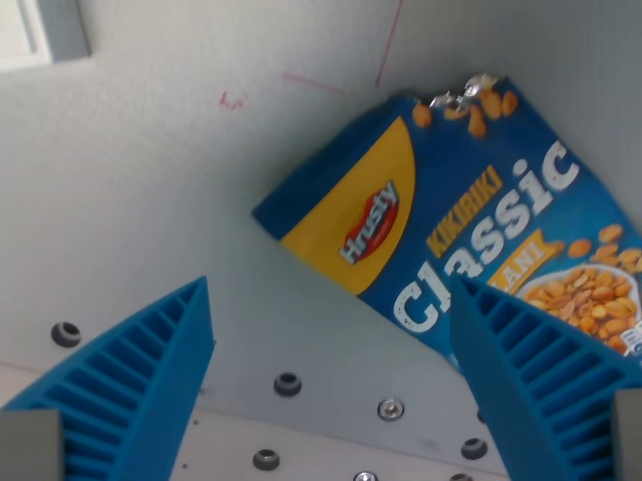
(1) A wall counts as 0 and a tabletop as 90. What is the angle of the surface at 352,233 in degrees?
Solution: 87°
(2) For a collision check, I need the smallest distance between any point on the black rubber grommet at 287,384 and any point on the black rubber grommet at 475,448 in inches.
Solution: 4.7 inches
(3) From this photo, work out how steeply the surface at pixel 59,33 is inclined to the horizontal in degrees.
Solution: 89°
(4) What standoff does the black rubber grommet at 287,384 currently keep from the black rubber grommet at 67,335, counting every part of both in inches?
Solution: 4.8 inches
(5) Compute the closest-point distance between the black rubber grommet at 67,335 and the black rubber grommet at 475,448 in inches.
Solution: 10.2 inches
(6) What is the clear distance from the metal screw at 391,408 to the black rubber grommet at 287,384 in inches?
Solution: 2.1 inches
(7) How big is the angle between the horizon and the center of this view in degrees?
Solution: 68°
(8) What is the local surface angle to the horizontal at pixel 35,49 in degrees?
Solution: 20°
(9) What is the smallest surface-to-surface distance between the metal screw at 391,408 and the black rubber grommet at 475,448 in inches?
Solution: 2.0 inches
